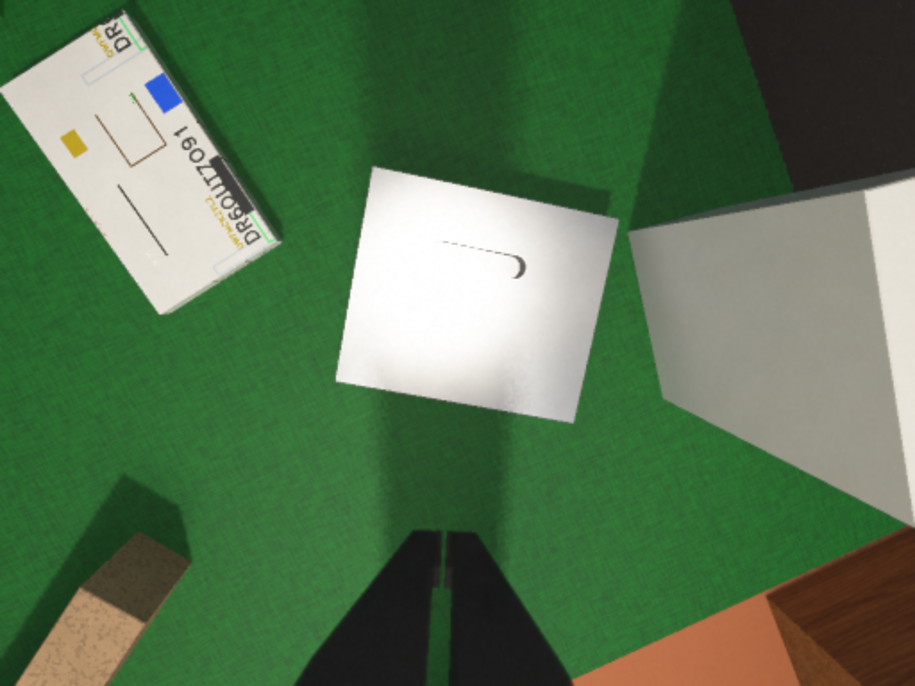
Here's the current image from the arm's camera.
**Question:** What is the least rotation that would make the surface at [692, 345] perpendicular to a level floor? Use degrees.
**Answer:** 0

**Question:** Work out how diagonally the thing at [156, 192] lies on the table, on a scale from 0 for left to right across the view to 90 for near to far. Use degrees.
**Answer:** 58

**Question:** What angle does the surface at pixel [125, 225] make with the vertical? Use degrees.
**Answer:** 90

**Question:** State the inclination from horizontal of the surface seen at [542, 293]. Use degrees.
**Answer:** 0

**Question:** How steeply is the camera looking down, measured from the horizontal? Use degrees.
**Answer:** 82

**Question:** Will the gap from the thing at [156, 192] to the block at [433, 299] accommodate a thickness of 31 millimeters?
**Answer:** yes

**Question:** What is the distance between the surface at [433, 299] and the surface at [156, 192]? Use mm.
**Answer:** 204

